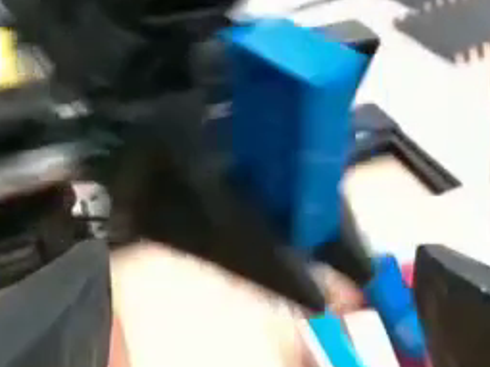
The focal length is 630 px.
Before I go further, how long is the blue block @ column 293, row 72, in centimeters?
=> 5.8 centimeters
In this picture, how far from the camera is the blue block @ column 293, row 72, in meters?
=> 0.176 meters
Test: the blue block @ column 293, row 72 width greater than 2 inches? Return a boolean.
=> False
